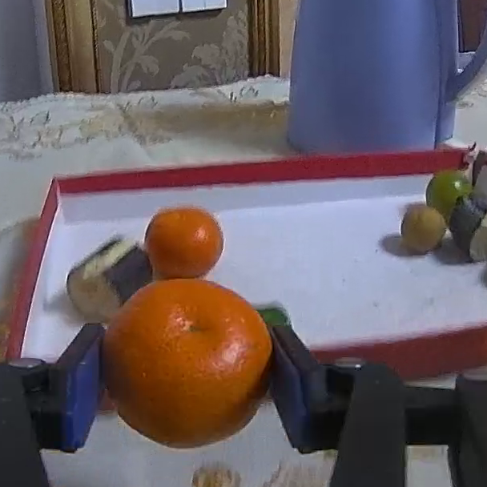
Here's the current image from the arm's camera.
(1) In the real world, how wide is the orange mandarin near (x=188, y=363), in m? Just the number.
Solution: 0.039
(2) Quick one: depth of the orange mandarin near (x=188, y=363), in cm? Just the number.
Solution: 12.7
